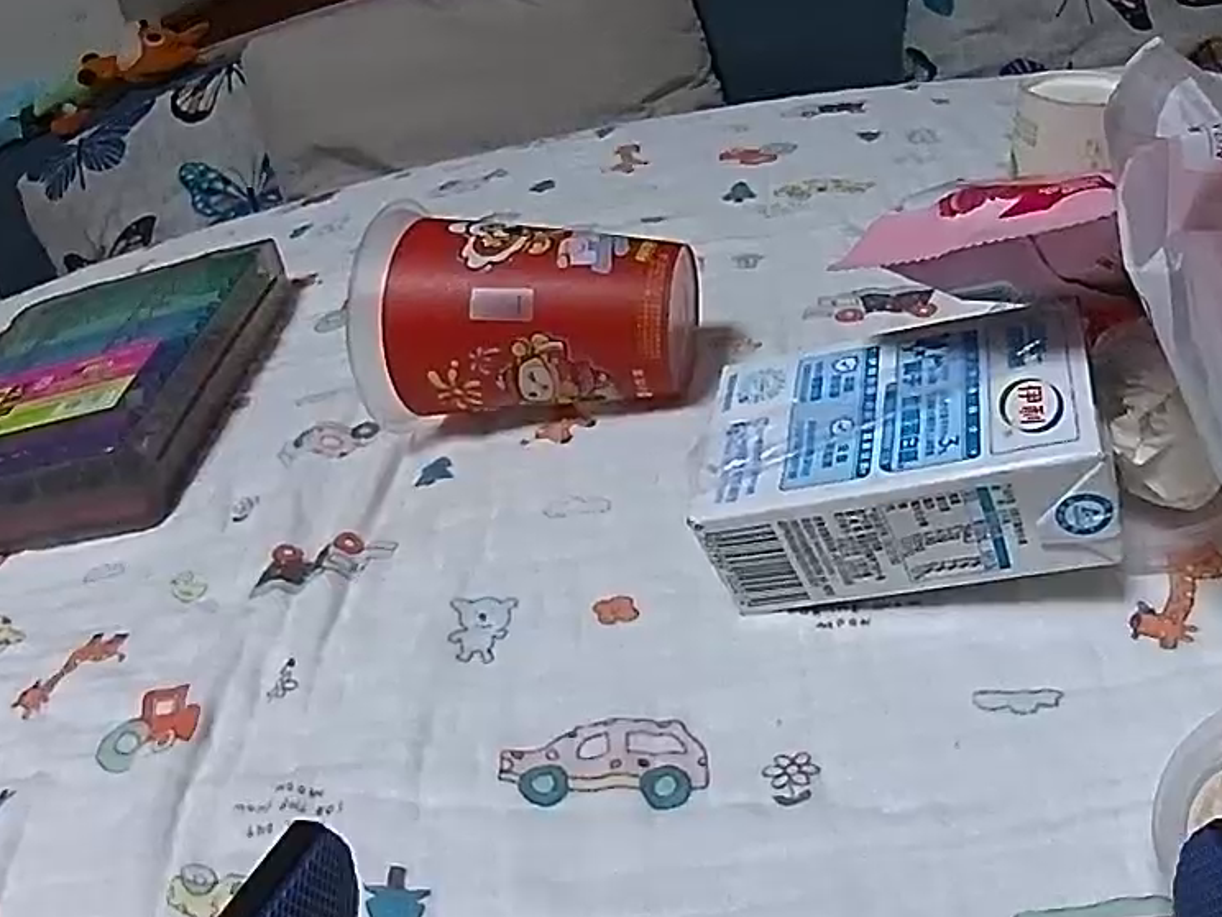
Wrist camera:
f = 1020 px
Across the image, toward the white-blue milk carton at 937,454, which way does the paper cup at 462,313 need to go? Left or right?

right

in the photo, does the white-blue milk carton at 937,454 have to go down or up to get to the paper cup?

up

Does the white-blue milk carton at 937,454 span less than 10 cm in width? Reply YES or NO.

YES

